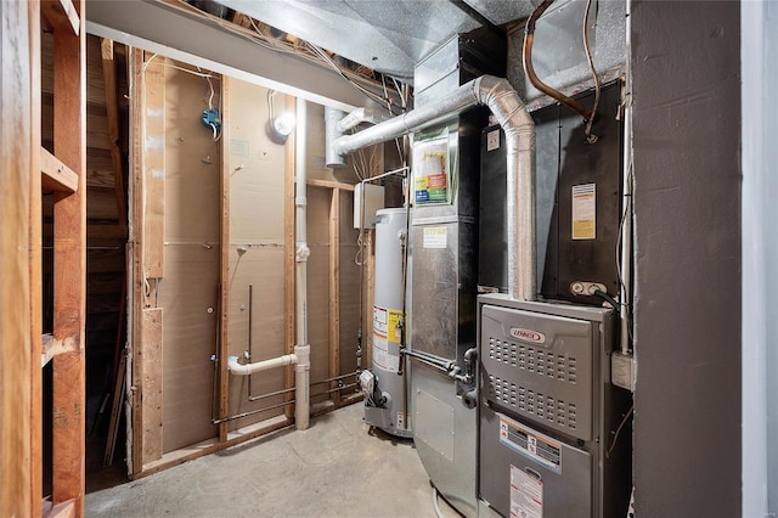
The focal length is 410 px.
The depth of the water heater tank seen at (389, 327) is 2.57 metres.
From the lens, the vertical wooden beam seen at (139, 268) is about 2.20 metres away.
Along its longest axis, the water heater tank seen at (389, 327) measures 1.41 metres.
